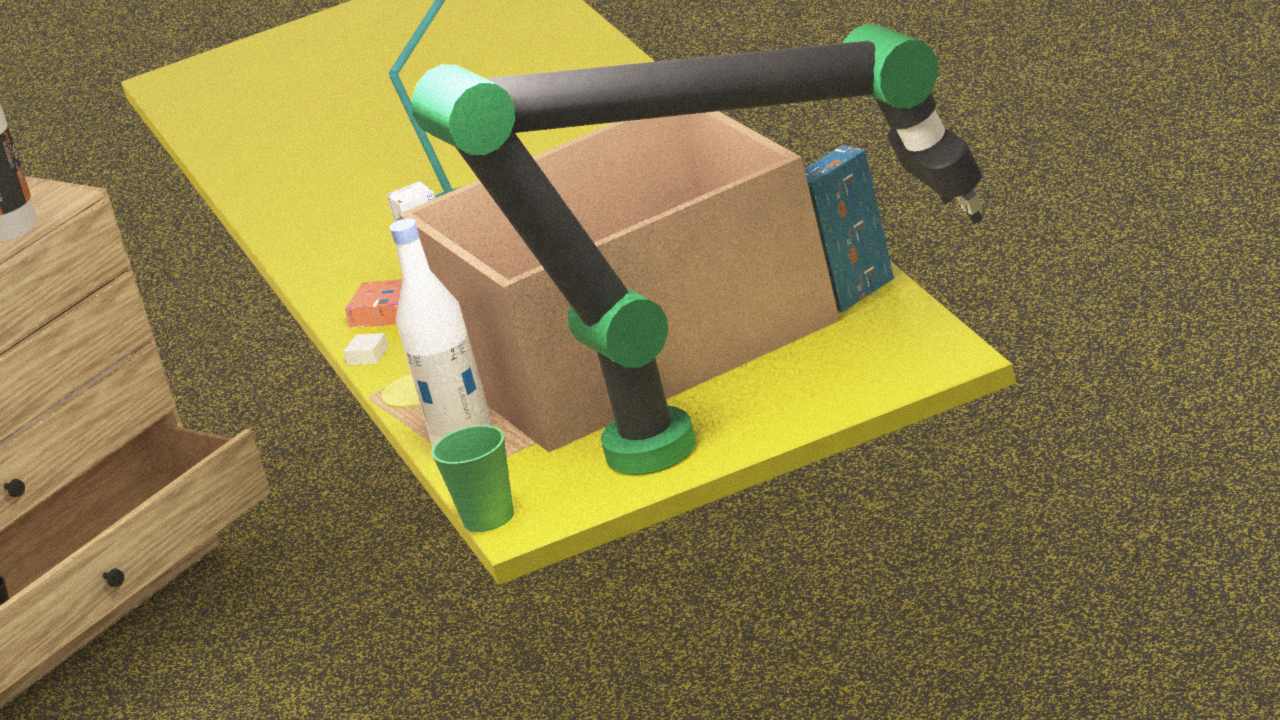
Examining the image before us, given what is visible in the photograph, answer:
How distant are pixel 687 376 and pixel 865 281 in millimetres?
267

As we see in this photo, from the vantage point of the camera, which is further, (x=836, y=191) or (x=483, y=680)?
(x=483, y=680)

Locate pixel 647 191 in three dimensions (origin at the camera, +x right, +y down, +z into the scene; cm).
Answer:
(0.9, -20.9, 499.9)

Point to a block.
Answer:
[366,349]

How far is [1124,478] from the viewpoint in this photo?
5776 millimetres

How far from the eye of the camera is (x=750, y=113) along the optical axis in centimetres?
723.3

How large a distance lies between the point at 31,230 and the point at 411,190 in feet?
3.583

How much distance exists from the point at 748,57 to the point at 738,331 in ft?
1.245

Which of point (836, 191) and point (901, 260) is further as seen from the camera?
point (901, 260)

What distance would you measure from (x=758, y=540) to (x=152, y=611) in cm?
94.5

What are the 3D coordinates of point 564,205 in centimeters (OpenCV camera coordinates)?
(-8.4, -17.1, 447.3)

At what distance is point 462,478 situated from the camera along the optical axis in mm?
4537

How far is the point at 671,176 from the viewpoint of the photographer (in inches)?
197.18

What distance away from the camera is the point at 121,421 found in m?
6.030

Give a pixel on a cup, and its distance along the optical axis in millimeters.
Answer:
(476,476), 4534 millimeters

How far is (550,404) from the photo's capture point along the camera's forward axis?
469.1 cm

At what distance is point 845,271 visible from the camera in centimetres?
484.7

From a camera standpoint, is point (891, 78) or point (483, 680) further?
point (483, 680)

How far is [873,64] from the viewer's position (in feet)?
15.174
